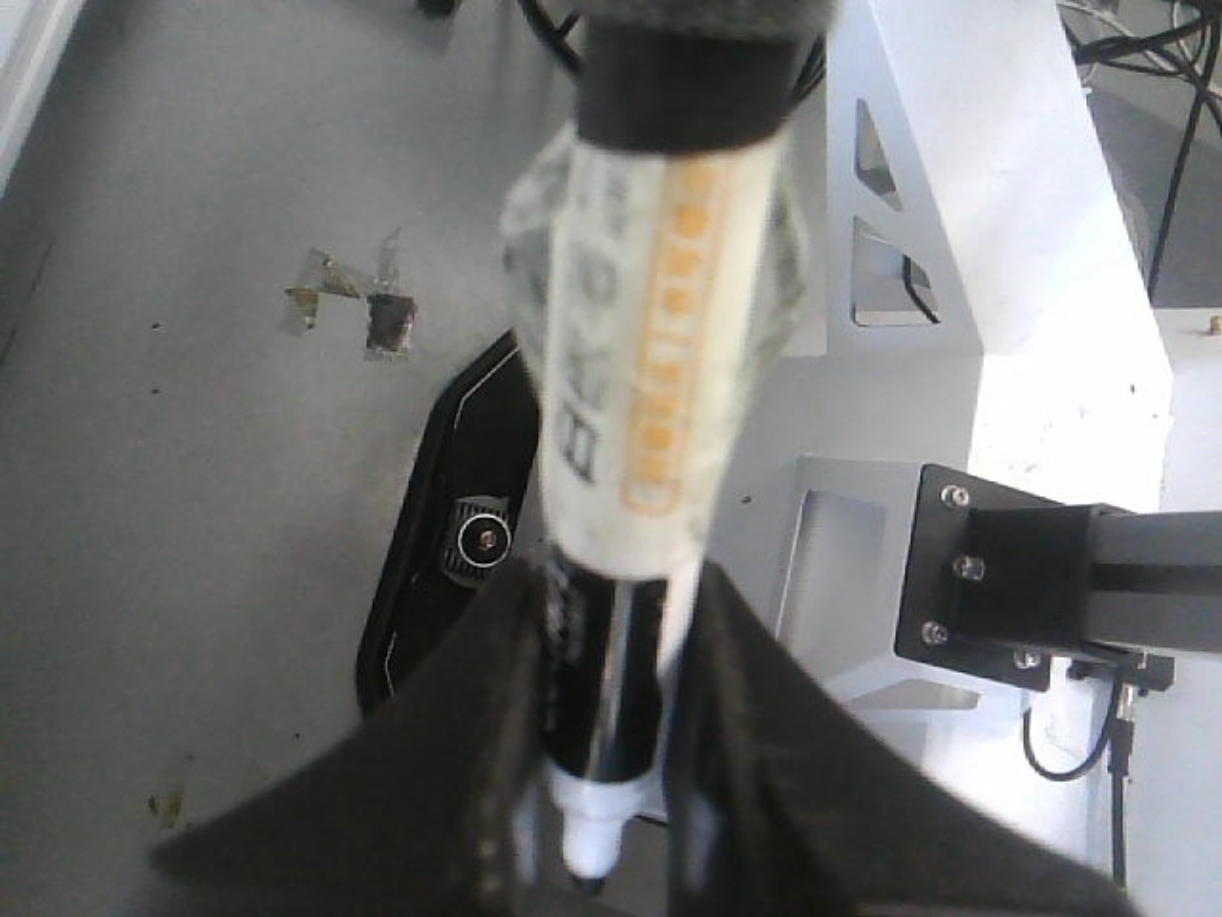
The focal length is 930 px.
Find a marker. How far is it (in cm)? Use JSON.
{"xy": [680, 113], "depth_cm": 6.4}
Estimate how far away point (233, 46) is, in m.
1.045
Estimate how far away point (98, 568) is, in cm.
92.3
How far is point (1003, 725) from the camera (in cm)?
43.7
